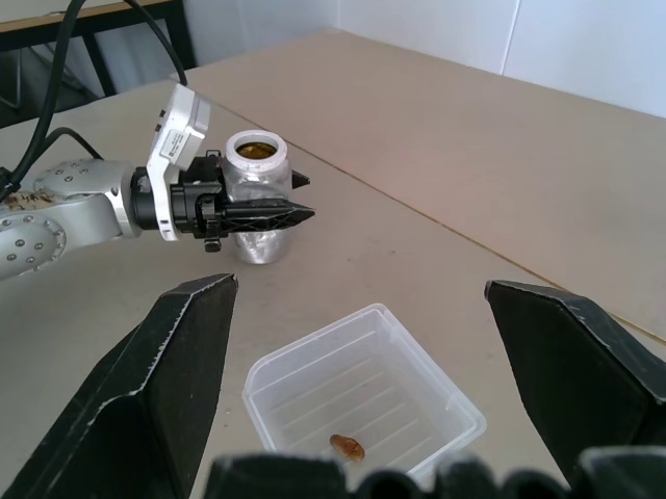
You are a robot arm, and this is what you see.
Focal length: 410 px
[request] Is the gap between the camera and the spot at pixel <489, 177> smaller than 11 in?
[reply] nope
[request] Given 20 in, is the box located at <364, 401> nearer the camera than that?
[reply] yep
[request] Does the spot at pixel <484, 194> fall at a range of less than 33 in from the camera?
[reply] yep
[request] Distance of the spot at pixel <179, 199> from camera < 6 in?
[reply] nope
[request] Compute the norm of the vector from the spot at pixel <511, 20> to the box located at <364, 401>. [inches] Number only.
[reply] 25.2
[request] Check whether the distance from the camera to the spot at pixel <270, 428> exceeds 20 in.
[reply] nope
